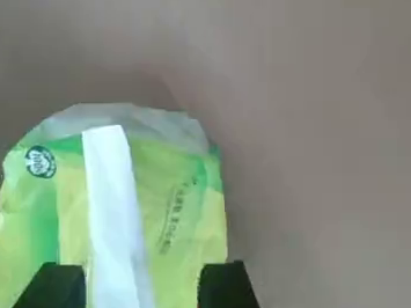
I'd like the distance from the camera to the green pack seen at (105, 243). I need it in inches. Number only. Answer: 6.2
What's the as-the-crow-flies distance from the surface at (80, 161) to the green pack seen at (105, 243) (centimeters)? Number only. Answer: 4.5
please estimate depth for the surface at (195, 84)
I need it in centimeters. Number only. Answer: 23.3
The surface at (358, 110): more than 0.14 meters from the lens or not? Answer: yes
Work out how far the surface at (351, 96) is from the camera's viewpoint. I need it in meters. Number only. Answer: 0.245
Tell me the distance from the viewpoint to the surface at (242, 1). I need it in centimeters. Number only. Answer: 22.7
